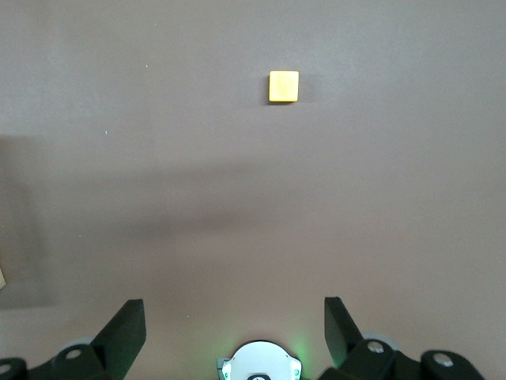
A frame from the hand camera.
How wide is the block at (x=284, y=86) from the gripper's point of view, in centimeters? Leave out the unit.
5.2
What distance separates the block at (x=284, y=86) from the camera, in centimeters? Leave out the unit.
53.2
